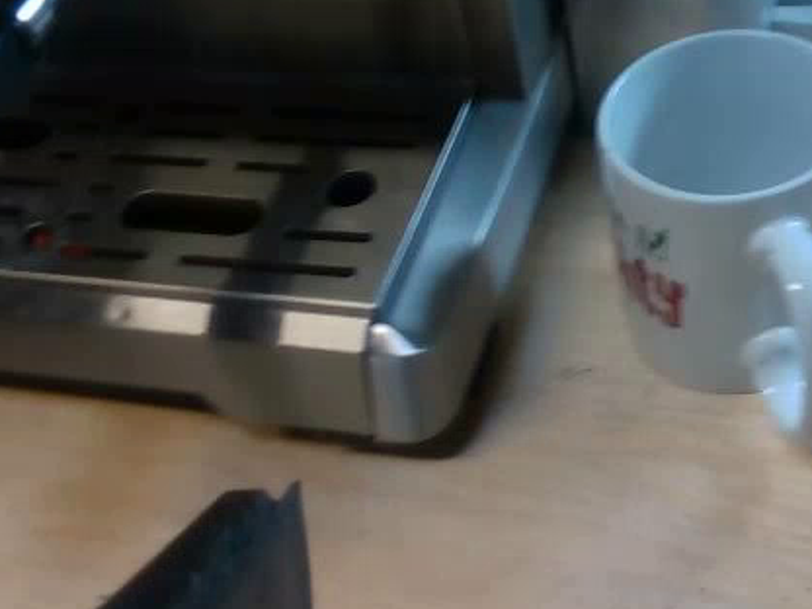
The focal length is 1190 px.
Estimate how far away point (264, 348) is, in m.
0.389
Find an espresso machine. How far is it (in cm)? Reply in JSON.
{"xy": [198, 241], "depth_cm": 41.9}
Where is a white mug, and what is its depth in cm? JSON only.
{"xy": [725, 211], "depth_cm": 34.6}
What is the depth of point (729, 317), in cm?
38.0
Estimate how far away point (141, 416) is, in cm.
44.3
